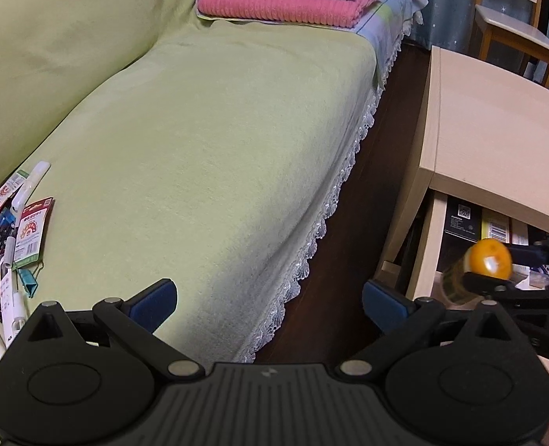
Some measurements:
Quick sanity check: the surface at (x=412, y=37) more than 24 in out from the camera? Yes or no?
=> Yes
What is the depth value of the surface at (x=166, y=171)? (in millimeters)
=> 361
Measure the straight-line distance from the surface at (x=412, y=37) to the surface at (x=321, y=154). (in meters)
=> 1.376
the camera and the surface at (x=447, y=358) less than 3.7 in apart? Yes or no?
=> Yes
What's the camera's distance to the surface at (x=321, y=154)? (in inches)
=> 17.1
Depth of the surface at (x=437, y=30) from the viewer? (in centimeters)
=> 112.3
